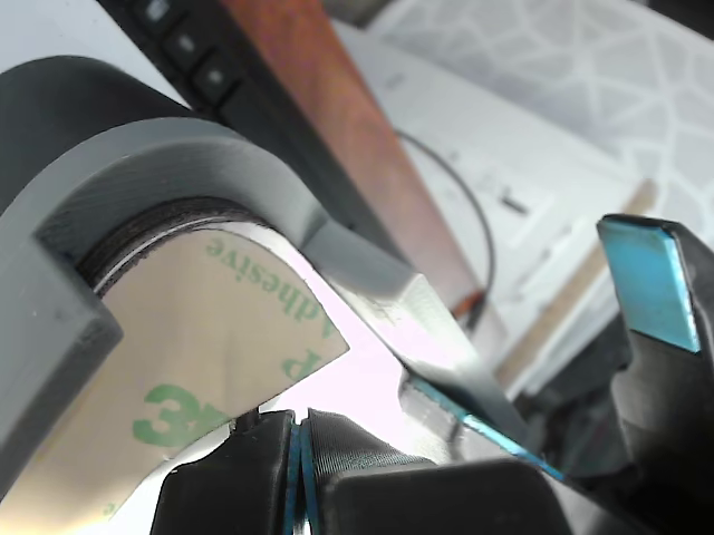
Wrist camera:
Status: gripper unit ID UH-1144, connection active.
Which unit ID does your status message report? The status message reports unit ID UH-1144.
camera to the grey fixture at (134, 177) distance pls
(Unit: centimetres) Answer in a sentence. Seen from the camera, the grey fixture at (134, 177) lies at a depth of 10.0 cm.
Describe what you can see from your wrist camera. A curved grey part is close to the camera, with a cream adhesive backing sheet printed in green lying inside its curve. Black gripper parts with blue patches are at the bottom and right. Behind them are a dark keyboard with a reddish-brown edge, a thin cable and a blurry pale background.
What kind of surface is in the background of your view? The background is a pale, whitish surface, with a light grey area patterned with white lines at the upper right.
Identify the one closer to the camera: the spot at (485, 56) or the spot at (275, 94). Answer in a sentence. Of the spot at (485, 56) and the spot at (275, 94), the lower depth value goes to the spot at (275, 94).
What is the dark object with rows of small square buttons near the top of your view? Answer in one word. Keyboard
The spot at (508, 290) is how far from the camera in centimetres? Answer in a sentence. In this image, the depth of the spot at (508, 290) is roughly 172.4 cm.
